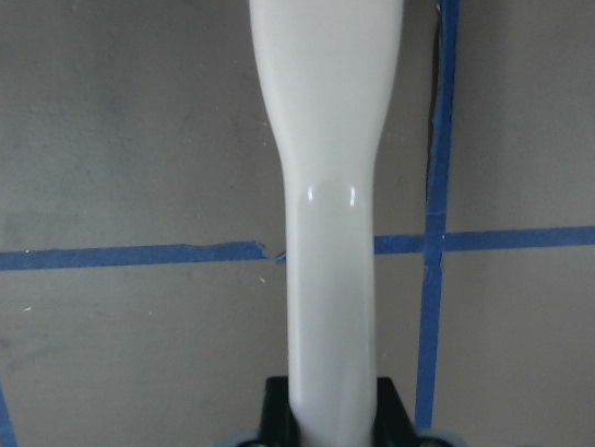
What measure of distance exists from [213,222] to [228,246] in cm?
1.4

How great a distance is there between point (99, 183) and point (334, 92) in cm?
16.0

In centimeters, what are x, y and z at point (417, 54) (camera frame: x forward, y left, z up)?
(21.7, -5.2, 7.3)

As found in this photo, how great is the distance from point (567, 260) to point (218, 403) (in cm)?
20.0

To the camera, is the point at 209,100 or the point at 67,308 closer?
the point at 209,100

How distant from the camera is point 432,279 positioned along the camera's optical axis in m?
0.256

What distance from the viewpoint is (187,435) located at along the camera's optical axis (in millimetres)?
291

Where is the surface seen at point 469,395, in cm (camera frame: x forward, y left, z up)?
(28.1, -9.6, -9.6)

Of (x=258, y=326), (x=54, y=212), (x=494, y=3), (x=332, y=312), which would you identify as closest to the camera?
(x=332, y=312)

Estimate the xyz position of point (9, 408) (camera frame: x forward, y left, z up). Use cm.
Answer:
(28.4, 16.3, -10.4)

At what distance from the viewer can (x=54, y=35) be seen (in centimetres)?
21.5

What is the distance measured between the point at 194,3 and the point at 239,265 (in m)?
0.121

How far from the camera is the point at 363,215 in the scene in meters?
0.121

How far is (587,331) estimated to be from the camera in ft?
0.879

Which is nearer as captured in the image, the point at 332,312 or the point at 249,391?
the point at 332,312

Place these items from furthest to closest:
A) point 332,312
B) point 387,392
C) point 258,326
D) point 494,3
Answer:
point 258,326 > point 494,3 > point 387,392 > point 332,312

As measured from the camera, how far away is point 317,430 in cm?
11.9

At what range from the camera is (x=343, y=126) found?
11.7 cm

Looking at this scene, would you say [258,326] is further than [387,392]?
Yes

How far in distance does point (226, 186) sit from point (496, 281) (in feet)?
0.471

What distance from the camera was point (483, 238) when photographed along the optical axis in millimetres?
249

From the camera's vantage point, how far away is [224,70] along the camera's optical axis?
0.220 meters
